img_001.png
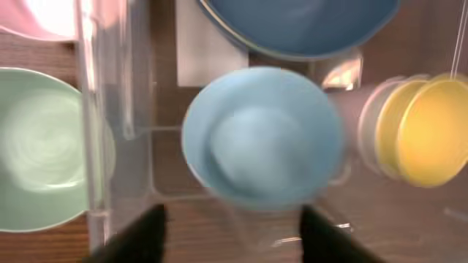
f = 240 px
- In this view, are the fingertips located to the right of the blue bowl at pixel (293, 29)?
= no
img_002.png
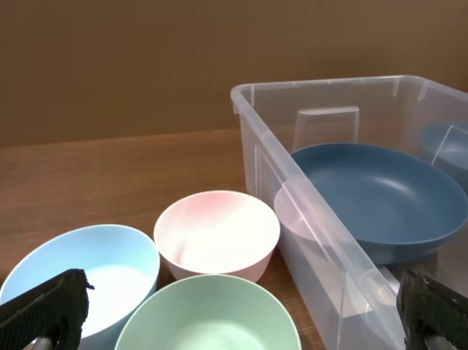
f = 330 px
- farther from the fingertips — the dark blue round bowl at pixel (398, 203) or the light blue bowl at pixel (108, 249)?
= dark blue round bowl
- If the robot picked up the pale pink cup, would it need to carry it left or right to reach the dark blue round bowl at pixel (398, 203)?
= right
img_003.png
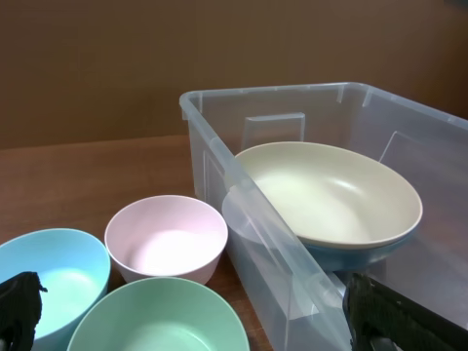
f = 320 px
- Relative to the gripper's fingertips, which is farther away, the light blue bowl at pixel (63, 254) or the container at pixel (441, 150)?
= container
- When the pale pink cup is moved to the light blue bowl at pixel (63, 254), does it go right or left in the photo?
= left
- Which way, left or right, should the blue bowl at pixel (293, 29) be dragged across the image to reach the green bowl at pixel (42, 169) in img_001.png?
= left
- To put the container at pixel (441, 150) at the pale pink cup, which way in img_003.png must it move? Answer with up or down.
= down
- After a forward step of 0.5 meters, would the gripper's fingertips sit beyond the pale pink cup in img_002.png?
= yes
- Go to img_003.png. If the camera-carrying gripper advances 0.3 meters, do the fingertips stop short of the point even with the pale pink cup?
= no
